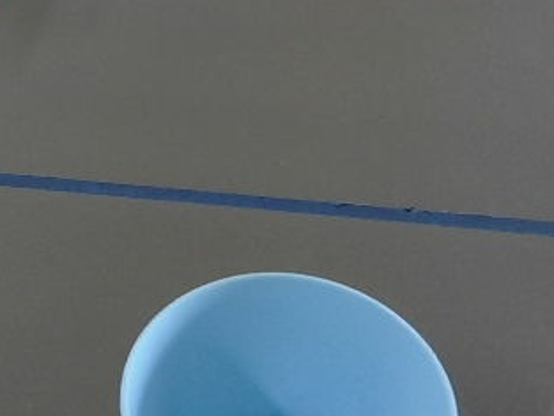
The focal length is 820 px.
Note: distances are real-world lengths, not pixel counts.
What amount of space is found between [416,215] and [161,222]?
116 mm

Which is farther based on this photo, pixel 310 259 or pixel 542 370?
pixel 310 259

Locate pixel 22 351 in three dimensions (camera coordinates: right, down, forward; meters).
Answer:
(-0.095, 0.054, 0.303)

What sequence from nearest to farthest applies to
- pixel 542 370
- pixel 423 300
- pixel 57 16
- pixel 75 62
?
pixel 542 370 < pixel 423 300 < pixel 75 62 < pixel 57 16

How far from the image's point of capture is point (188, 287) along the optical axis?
33.6 cm

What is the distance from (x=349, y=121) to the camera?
1.448ft

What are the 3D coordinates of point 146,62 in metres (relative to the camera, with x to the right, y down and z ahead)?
(-0.077, -0.086, 0.477)

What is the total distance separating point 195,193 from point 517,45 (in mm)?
246

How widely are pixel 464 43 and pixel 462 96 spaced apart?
6.4cm

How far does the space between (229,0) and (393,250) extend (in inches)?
10.03

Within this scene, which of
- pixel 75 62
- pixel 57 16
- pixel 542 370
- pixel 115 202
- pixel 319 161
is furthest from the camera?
pixel 57 16

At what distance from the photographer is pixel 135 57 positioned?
1.575ft

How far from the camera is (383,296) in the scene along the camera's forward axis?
0.342m

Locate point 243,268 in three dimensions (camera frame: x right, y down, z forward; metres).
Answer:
(-0.014, 0.025, 0.347)

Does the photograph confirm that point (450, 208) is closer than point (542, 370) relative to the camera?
No

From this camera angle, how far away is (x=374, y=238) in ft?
1.209

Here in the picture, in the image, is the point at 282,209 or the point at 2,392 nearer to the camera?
the point at 2,392

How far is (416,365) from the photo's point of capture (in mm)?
209

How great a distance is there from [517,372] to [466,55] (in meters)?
0.243

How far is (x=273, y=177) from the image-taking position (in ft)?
1.306

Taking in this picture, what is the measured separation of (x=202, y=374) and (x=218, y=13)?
0.350 m

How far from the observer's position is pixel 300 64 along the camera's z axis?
486 millimetres

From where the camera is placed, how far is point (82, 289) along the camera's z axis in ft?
1.084
